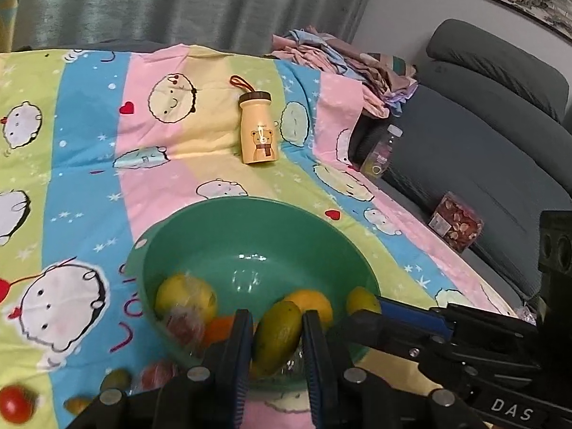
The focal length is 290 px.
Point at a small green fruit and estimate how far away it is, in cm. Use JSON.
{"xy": [363, 300], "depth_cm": 15.8}
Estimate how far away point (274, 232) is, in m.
0.329
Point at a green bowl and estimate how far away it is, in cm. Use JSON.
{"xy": [232, 230], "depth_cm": 31.8}
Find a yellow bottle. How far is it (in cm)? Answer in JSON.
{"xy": [258, 128], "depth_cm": 50.9}
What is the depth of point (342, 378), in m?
0.078
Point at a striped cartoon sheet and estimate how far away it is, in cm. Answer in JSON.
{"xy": [90, 126], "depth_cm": 38.1}
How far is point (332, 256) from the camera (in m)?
0.309
